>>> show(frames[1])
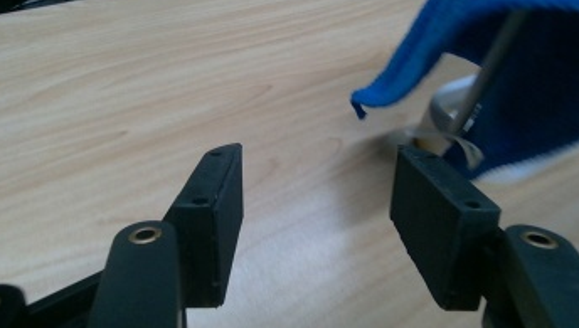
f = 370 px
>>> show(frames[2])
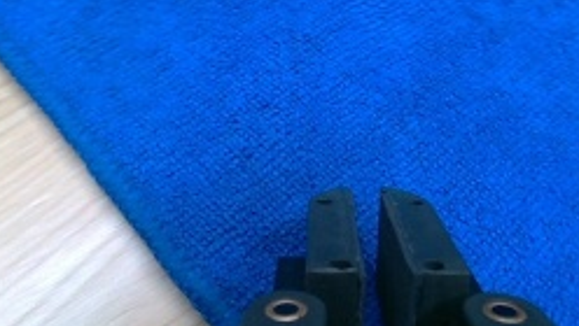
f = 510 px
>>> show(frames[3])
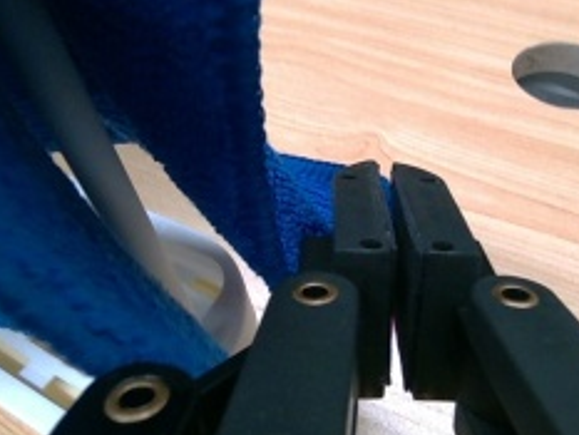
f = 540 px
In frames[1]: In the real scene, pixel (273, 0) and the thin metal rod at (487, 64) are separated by 9in, point to point.
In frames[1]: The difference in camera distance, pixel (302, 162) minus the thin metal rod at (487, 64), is 2in.
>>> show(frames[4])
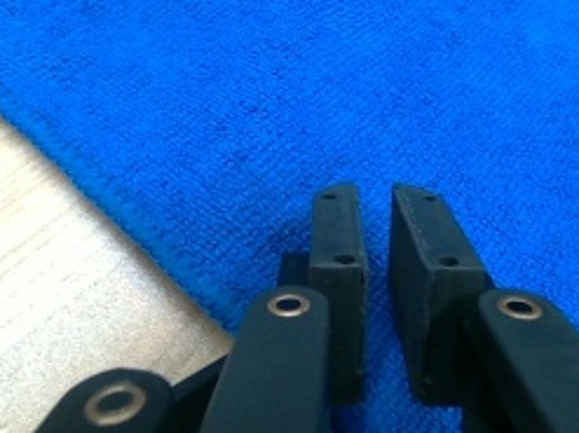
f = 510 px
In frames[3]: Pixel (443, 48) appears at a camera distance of 10in.
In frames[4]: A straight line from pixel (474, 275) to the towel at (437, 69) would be 5in long.
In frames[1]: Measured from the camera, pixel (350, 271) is 7in away.
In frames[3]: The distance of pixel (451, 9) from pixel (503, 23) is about 1in.
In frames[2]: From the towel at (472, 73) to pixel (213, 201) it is 4in.
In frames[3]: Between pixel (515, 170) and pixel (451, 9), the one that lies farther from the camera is pixel (451, 9).
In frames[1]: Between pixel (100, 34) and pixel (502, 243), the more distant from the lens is pixel (100, 34).
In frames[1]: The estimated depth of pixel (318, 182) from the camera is 8in.
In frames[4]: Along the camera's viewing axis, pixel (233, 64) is 6in out.
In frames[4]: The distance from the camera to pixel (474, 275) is 3in.
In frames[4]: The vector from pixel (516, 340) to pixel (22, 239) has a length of 4in.
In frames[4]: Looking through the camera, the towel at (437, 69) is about 7in away.
